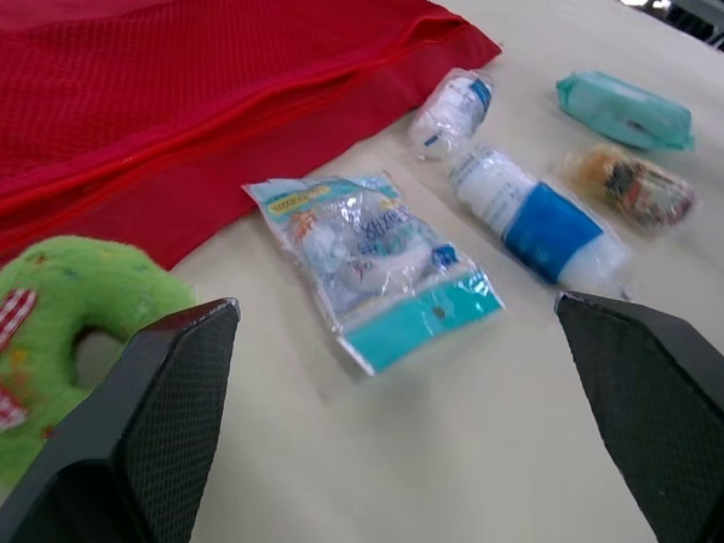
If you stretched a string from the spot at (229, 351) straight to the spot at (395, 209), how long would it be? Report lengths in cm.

roughly 12.0 centimetres

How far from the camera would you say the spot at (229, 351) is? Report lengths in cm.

roughly 9.6 centimetres

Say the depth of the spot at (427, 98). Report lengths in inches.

roughly 10.4 inches

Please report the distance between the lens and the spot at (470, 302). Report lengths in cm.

roughly 18.1 centimetres

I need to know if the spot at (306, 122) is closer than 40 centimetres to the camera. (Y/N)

Y

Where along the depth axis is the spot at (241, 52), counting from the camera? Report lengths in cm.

roughly 25.6 centimetres

